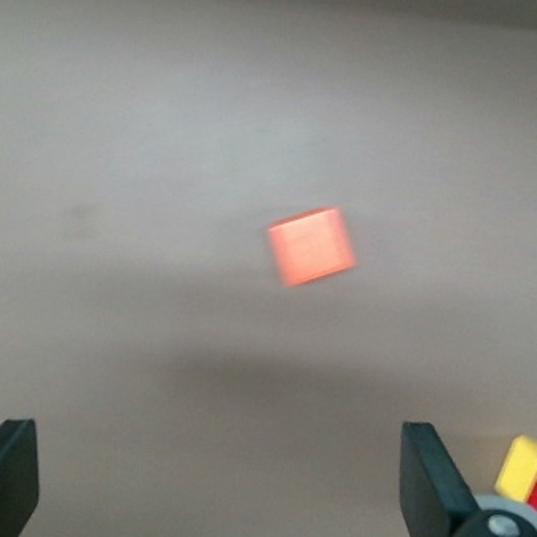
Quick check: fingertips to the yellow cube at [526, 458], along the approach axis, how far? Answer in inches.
Approx. 13.2 inches.
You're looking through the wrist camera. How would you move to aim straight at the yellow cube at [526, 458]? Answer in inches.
I'd say 9.2 inches right and 7.1 inches down.
